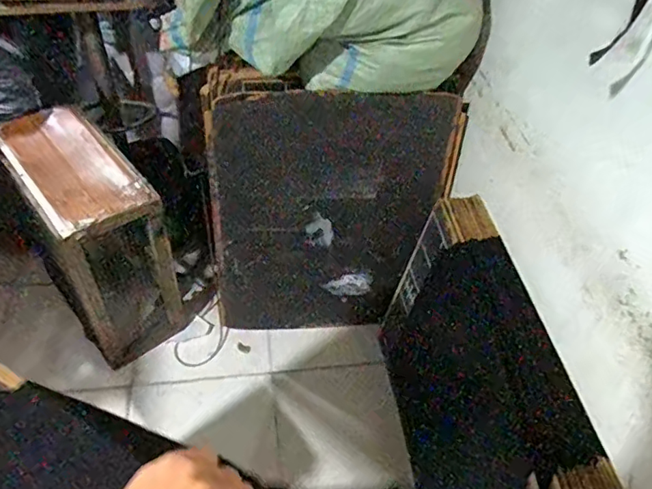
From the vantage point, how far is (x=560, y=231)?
1.01 meters

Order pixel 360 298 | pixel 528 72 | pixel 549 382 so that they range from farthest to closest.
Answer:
1. pixel 360 298
2. pixel 528 72
3. pixel 549 382

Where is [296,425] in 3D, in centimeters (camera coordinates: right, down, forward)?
(-8.8, 54.2, 161.1)

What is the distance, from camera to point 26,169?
1376 mm

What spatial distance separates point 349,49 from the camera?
1149 mm

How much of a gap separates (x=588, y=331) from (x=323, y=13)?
2.515 ft

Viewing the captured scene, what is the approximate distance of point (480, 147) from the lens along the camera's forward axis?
1.29m

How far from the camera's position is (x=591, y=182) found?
36.18 inches

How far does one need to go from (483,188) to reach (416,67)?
0.34m

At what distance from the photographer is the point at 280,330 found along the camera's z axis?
1689mm

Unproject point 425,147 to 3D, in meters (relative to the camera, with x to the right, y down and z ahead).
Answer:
(0.268, -0.260, 1.451)

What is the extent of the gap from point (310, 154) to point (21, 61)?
0.89 meters

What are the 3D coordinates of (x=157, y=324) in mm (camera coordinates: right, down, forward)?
(-555, 264, 1772)

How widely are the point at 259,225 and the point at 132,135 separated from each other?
833 mm

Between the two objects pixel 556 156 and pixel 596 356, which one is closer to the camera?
pixel 596 356

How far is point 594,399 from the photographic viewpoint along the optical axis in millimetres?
914

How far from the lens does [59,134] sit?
1.35 meters

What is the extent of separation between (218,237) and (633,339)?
3.385 ft

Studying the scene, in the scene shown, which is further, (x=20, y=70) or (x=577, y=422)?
(x=20, y=70)

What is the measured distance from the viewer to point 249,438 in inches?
62.31

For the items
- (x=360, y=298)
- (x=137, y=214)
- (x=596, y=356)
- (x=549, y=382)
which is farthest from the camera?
(x=360, y=298)

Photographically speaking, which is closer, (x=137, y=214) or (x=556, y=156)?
(x=556, y=156)

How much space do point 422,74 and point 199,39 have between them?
1.650 feet
